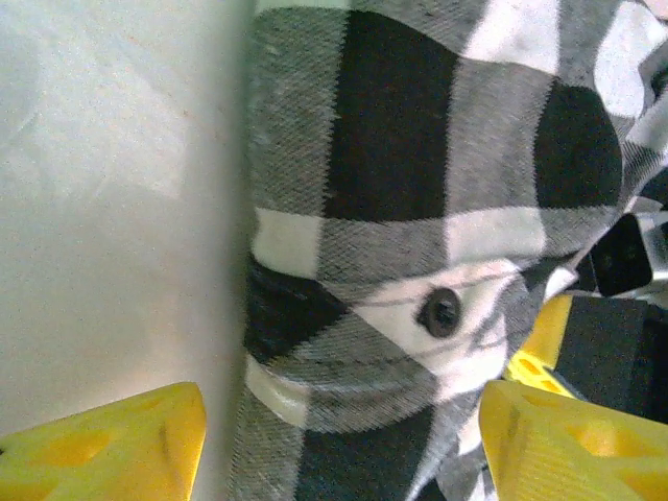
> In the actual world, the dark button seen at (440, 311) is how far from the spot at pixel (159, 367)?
It's about 7.0cm.
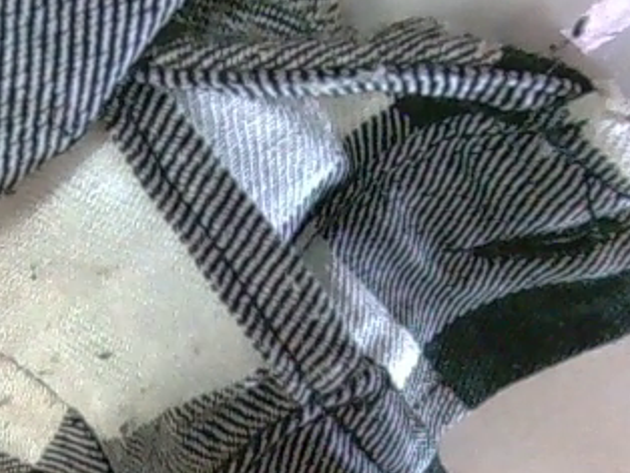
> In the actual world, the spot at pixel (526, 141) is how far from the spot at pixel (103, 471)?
It's about 6.0cm.
